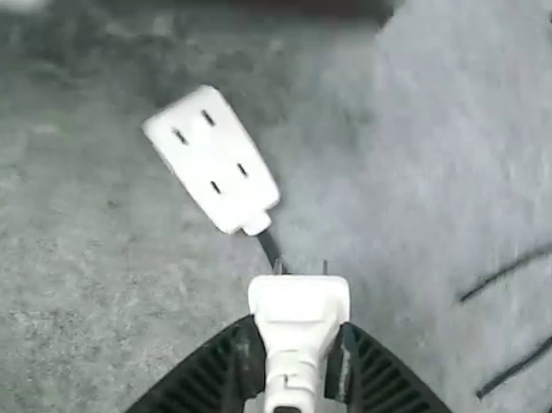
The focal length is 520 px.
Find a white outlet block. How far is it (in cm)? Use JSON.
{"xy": [212, 156], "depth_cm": 19.1}
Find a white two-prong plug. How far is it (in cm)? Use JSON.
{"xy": [297, 306], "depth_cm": 12.1}
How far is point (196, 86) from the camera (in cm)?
20.4
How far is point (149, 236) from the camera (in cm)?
21.0
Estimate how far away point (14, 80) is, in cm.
18.5
